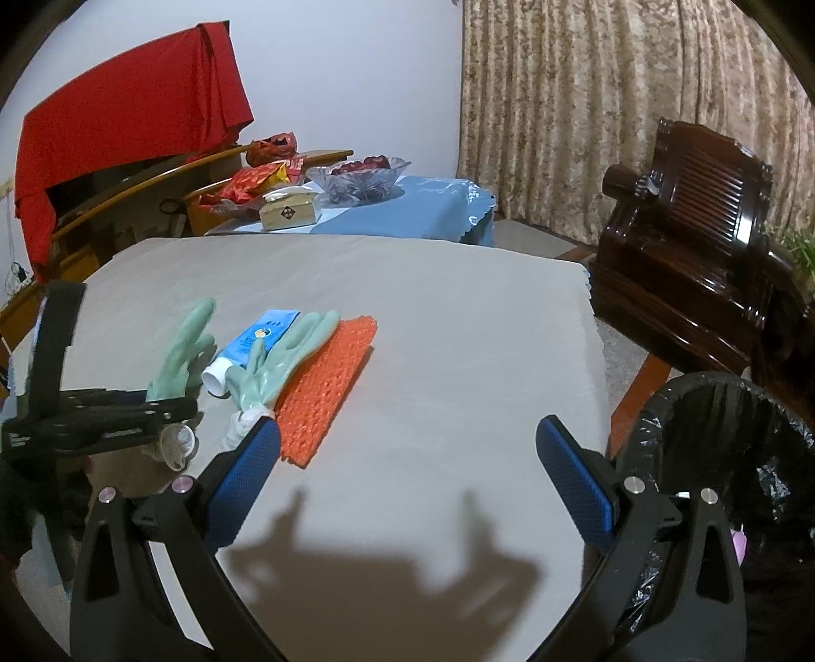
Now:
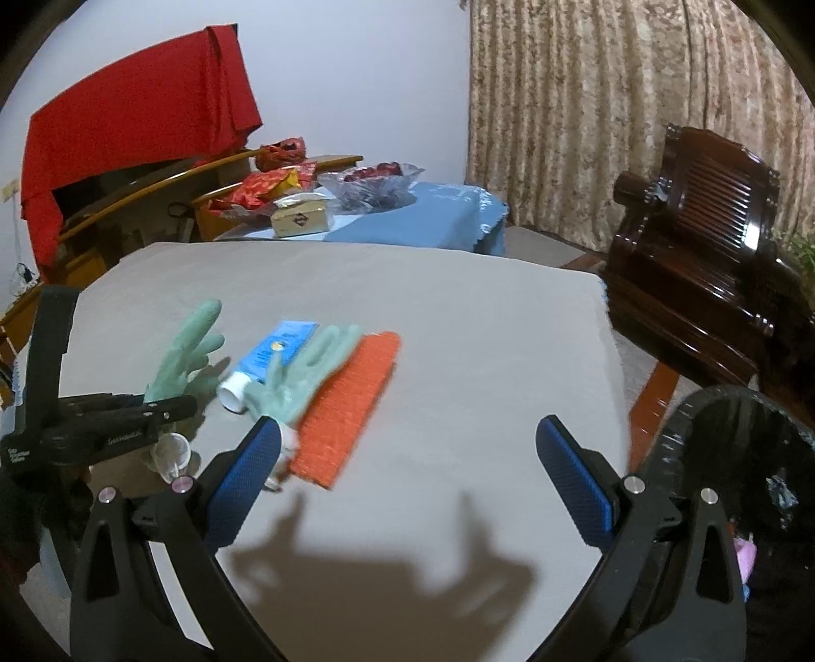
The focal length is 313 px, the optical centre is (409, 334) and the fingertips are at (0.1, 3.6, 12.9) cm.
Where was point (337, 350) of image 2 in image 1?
[315, 334]
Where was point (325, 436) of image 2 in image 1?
[300, 416]
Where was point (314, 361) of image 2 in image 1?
[293, 345]
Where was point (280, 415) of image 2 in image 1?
[258, 397]
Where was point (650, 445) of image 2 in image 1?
[629, 429]
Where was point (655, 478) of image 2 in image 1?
[635, 463]
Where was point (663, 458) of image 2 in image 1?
[642, 441]
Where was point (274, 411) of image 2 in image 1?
[252, 393]
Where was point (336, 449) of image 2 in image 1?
[311, 429]
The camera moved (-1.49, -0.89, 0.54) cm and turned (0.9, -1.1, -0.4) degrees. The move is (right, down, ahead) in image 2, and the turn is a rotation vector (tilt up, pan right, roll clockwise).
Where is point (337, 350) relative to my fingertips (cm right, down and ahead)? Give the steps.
Same point in image 1: (315, 334)
Lens distortion: too large to triangulate
Depth by eye ~ 23.5 cm
Right of the camera = (x - centre x) * depth / focal length = (337 - 409) * 23.5 / 313 = -5.4 cm
Down from the camera = (y - centre y) * depth / focal length = (350 - 334) * 23.5 / 313 = 1.2 cm
From the fingertips = (right, down, depth) - fingertips = (-5.4, 1.2, 23.5) - (0.1, 3.6, 12.9) = (-5.5, -2.4, 10.6) cm
Is that point where the fingertips would close? no
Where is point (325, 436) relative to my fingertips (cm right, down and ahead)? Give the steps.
Same point in image 1: (300, 416)
Lens distortion: too large to triangulate
Depth by eye ~ 19.9 cm
Right of the camera ~ -5.7 cm
Down from the camera ~ 7.0 cm
From the fingertips = (right, down, depth) - fingertips = (-5.7, 7.0, 19.9) - (0.1, 3.6, 12.9) = (-5.8, 3.4, 7.0) cm
Is that point where the fingertips would close? no
